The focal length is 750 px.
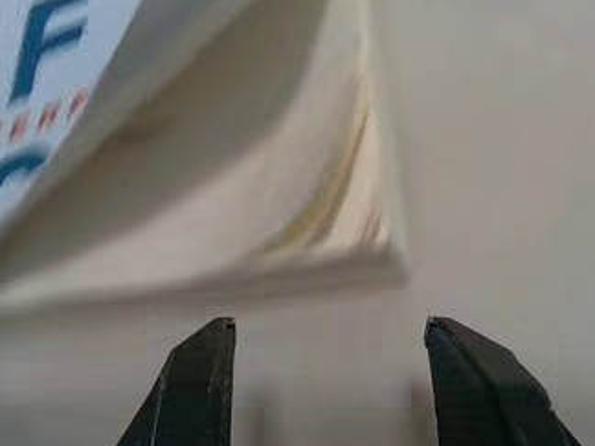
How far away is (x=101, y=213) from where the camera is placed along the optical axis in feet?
0.546

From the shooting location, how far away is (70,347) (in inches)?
6.65

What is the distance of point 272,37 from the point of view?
0.577ft

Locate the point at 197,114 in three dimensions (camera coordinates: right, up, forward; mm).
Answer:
(-23, 24, 170)

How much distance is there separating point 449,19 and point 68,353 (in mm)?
122

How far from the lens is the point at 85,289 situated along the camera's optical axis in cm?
16.1

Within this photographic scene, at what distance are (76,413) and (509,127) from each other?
11.9cm

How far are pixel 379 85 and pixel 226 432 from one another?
106 mm

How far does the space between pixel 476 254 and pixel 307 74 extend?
5.4 centimetres

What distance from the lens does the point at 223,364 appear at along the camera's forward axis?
0.312 feet

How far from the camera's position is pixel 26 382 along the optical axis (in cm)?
17.2

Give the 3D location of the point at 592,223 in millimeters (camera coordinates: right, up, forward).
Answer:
(59, 0, 153)

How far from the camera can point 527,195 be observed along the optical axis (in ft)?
0.522

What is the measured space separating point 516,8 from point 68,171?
11.5cm

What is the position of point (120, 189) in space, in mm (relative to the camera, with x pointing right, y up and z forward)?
(-40, 7, 167)

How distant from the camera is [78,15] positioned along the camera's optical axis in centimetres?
21.1

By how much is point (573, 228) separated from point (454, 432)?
7.0 cm

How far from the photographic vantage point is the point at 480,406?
0.285 feet
